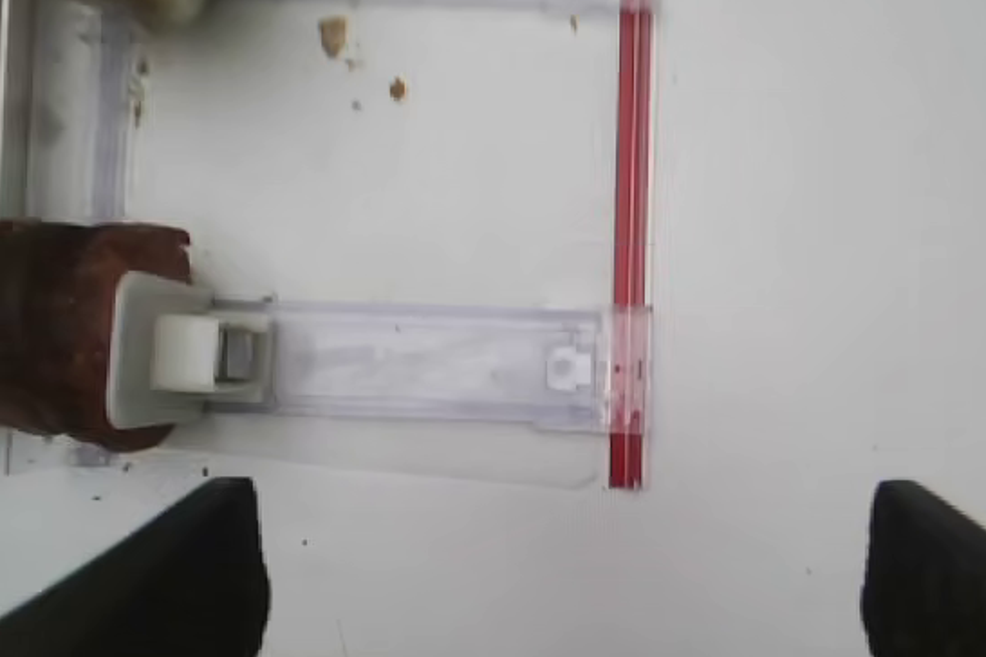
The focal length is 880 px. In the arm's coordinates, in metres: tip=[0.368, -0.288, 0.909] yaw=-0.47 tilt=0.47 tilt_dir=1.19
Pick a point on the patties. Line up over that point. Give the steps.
Patties: pixel (65, 351)
Spot straight below the gripper: (582, 457)
Error right in the image ≈ -0.123 m
Error up in the image ≈ 0.030 m
Image right, in the arm's axes = (cos(yaw), sin(yaw)) = (cos(-0.47), sin(-0.47)) = (0.892, -0.453)
Image up, in the arm's axes = (-sin(yaw), cos(yaw)) = (0.453, 0.892)
Move = error right × image right + error up × image up = -0.123 × (0.892, -0.453) + 0.030 × (0.453, 0.892) = (-0.096, 0.082) m
Target = tip + move = (0.368, -0.288) + (-0.096, 0.082) = (0.272, -0.206) m
Length of the move = √((-0.096)² + 0.082²) = 0.126 m
Already lined up (within 0.02 m)? 0.126 ≥ 0.02, so no
